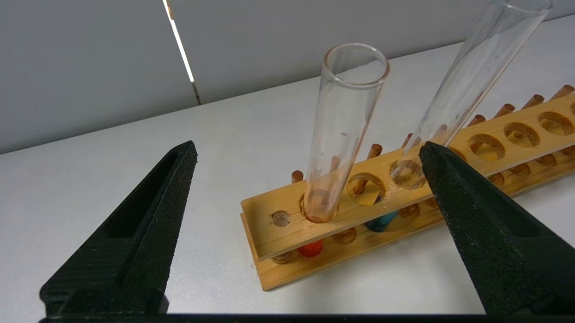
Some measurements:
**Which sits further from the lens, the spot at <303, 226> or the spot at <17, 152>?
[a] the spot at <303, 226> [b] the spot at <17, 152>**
b

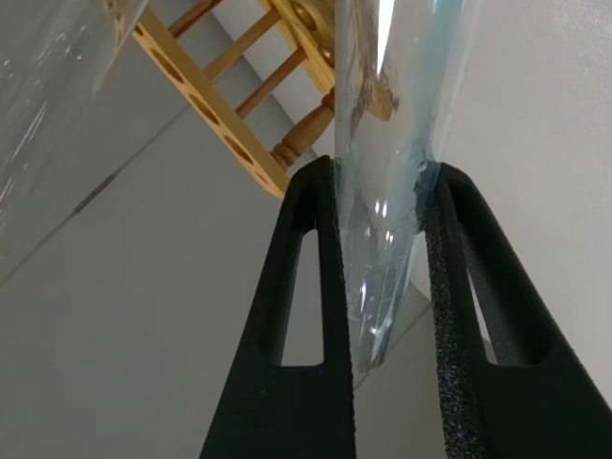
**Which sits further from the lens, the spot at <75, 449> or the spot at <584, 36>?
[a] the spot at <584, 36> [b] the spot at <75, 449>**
b

